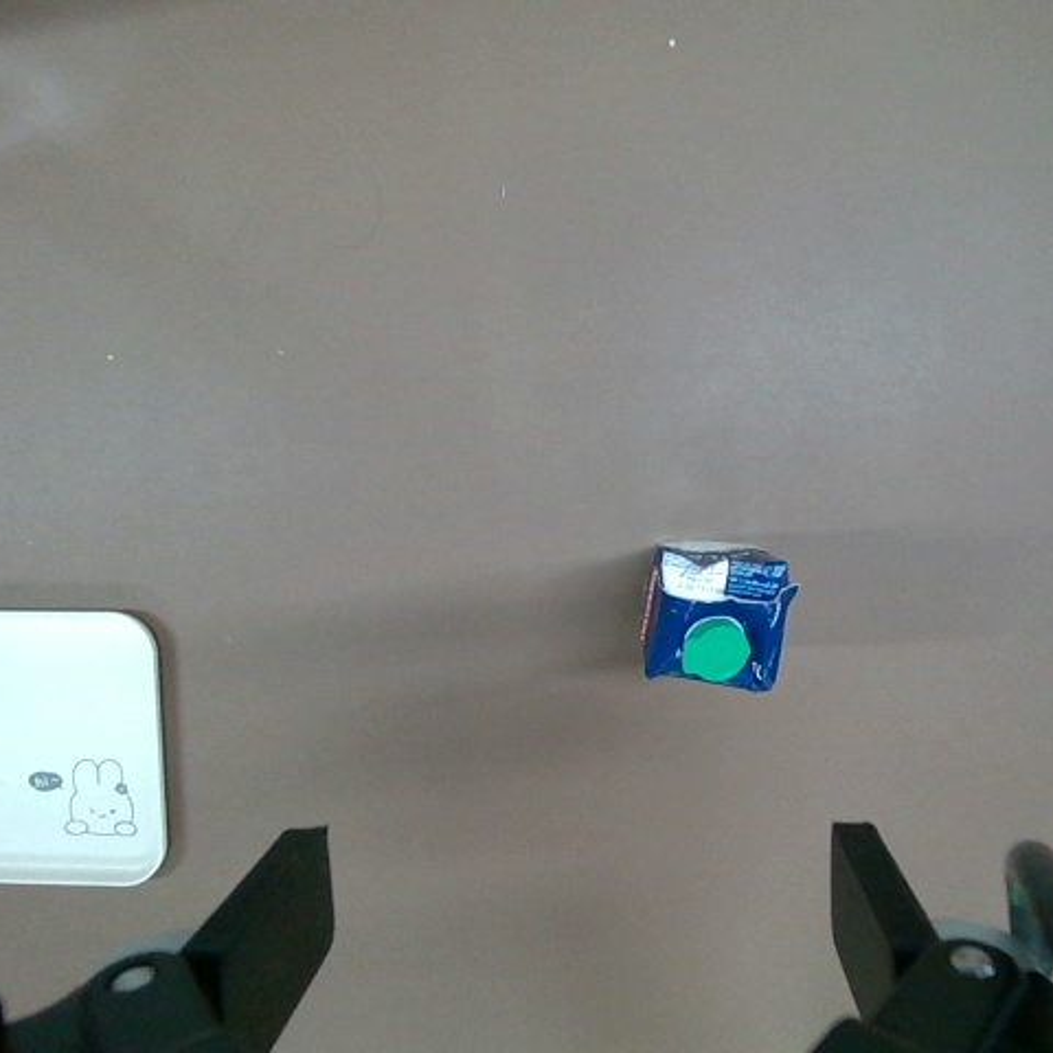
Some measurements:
**Question:** Please work out how wide the green cap is. Write numbers in words.
**Answer:** Three centimetres

**Question:** the depth at the green cap? Write numbers in words.
**Answer:** Forty-three centimetres

